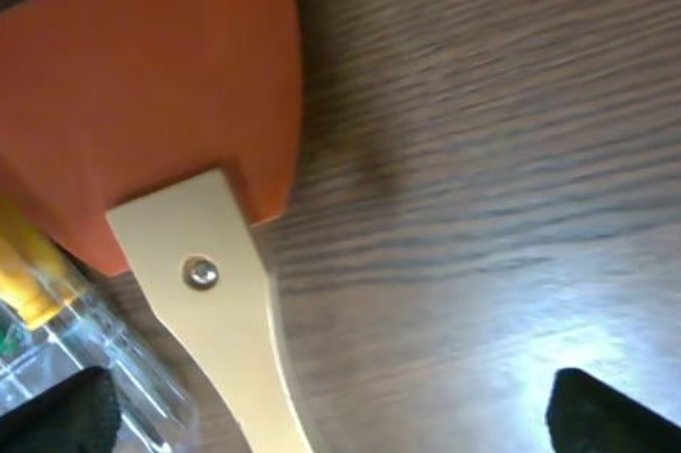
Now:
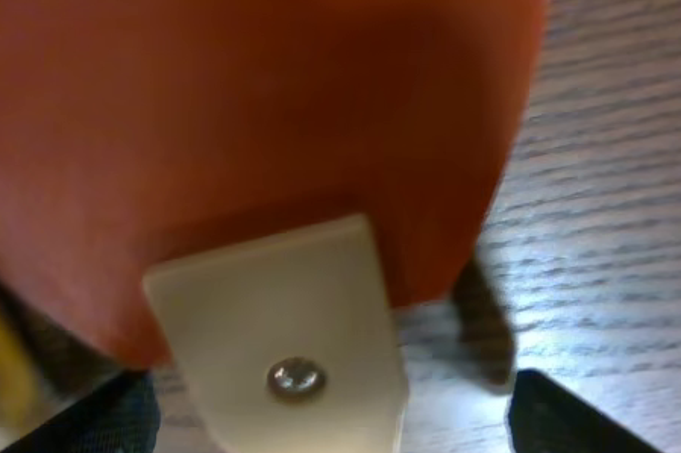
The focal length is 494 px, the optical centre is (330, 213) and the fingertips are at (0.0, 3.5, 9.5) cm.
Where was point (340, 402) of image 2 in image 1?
[229, 287]
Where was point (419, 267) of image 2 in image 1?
[267, 200]
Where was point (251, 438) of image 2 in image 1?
[175, 307]
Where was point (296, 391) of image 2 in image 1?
[204, 282]
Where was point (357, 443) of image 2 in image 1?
[242, 312]
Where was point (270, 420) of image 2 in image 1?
[190, 301]
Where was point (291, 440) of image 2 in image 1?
[200, 309]
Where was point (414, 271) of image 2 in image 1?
[265, 203]
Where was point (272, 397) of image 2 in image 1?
[189, 286]
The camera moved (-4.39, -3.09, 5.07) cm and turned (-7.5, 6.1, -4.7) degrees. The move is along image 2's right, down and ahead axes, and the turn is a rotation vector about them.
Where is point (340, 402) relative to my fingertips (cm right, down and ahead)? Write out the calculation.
Match in image 1: (229, 287)
Lens distortion: small
Without the rotation = (229, 287) rotated by (7.5, -6.1, 4.7) degrees = (171, 212)
Disparity in y = 212 - 402 = -190 px
Pixels from centre = 212 - 213 = -1 px
Depth = (focal length * move down - pixels from centre * move ahead) / disparity = (494 * (-3.09) - (-1) * 5.07) / (-190) = (-1526.46 - (-5.07)) / (-190) = -1521.39 / (-190) = 8.0 cm
Right of the camera = (x - centre x) * depth / focal length = (340 - 330) * 8.0 / 494 = 0.2 cm
Down from the camera = (y - centre y) * depth / focal length = (402 - 213) * 8.0 / 494 = 3.1 cm
Offset = (right, down, depth) - fingertips = (0.2, 3.1, 8.0) - (0.0, 3.5, 9.5) = (0.2, -0.4, -1.5) cm
Is that point where the fingertips would close? yes
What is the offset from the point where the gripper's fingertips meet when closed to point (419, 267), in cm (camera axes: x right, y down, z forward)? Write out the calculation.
Match in image 1: (267, 200)
Lens distortion: small
Without the rotation = (267, 200) rotated by (7.5, -6.1, 4.7) degrees = (215, 126)
Disparity in x = 215 - 419 = -204 px
Pixels from centre = 215 - 330 = -115 px
Depth = (focal length * move right - pixels from centre * move ahead) / disparity = (494 * (-4.39) - (-115) * 5.07) / (-204) = (-2168.66 - (-583.05)) / (-204) = -1585.61 / (-204) = 7.8 cm
Right of the camera = (x - centre x) * depth / focal length = (419 - 330) * 7.8 / 494 = 1.4 cm
Down from the camera = (y - centre y) * depth / focal length = (267 - 213) * 7.8 / 494 = 0.9 cm
Offset = (right, down, depth) - fingertips = (1.4, 0.9, 7.8) - (0.0, 3.5, 9.5) = (1.4, -2.6, -1.7) cm
Is that point where the fingertips would close? no
